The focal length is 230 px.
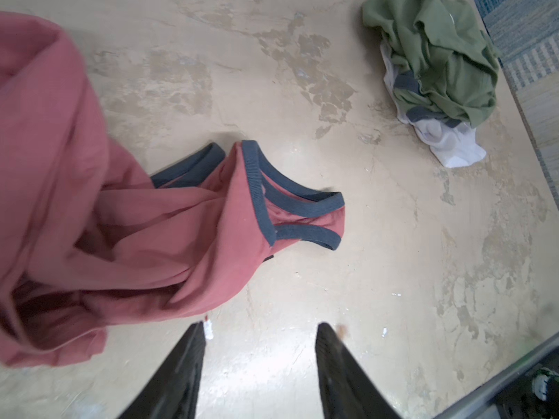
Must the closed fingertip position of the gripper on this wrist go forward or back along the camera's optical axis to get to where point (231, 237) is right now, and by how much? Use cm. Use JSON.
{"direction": "forward", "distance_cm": 10.4}

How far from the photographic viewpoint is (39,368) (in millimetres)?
183

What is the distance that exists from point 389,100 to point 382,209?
185 mm

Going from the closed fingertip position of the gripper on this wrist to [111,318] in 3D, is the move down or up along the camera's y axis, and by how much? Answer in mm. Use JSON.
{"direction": "down", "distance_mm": 35}

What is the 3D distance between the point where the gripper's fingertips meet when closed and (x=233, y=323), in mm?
171

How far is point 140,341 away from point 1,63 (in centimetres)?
24.0

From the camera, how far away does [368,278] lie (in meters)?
0.325

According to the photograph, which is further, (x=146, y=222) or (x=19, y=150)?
(x=146, y=222)

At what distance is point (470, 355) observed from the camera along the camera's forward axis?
1.198 ft

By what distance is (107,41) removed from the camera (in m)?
0.252

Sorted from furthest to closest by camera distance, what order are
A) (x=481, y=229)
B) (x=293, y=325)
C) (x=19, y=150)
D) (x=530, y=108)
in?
(x=530, y=108) → (x=481, y=229) → (x=293, y=325) → (x=19, y=150)

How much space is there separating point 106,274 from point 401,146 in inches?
16.72

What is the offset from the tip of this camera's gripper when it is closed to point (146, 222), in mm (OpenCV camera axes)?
(-115, -37, 113)

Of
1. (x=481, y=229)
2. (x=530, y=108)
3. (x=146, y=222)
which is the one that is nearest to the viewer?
(x=146, y=222)

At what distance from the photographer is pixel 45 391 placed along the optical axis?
0.183 meters

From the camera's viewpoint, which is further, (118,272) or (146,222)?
(146,222)

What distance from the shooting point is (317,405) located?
0.874ft

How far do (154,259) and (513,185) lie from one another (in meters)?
0.641

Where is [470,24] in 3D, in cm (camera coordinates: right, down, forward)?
(28.4, -26.0, 37.0)

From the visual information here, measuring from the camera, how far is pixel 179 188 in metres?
0.226

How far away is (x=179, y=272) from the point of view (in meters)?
0.186

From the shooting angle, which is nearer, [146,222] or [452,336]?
[146,222]

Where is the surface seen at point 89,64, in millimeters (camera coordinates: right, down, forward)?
(-212, -152, 240)

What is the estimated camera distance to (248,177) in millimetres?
222

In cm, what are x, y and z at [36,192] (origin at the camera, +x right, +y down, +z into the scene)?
(-17.3, -1.1, 15.3)

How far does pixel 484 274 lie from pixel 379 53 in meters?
0.390

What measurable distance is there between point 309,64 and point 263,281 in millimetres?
305
